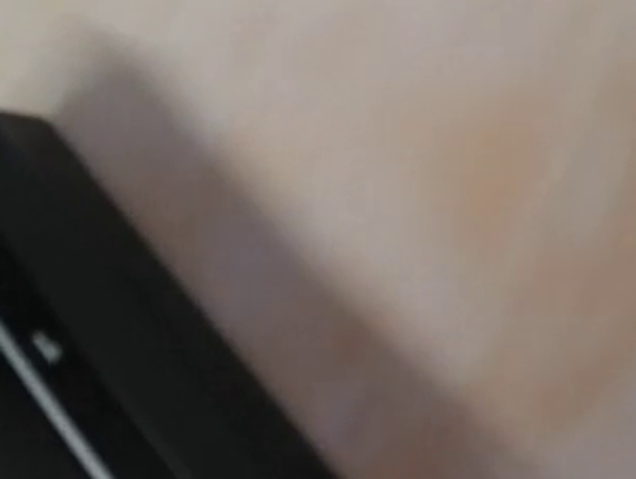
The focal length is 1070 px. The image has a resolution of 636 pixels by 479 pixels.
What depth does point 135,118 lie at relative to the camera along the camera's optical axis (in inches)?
5.00

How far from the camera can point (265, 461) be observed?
10.6 cm

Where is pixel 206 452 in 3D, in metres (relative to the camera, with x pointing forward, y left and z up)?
(0.105, 0.011, -0.021)

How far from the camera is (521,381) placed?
4.13 inches

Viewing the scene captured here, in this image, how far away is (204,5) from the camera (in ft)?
0.406

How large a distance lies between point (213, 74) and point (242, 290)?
0.025 m

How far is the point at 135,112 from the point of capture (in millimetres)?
127

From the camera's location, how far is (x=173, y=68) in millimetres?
125

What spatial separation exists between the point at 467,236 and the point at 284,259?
2.1cm

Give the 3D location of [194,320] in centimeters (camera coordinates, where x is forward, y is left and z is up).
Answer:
(11.8, 1.4, -0.9)

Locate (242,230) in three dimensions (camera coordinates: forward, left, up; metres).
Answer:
(0.120, 0.008, 0.001)

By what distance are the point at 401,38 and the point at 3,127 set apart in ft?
0.153

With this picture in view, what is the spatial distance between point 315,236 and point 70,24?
1.74 inches

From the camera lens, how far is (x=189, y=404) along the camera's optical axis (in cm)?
10.7

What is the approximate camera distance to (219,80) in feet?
0.401

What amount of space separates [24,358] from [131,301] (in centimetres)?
1.3

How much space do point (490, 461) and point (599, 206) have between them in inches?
1.09

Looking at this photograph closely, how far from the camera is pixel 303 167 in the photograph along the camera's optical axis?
0.384 feet
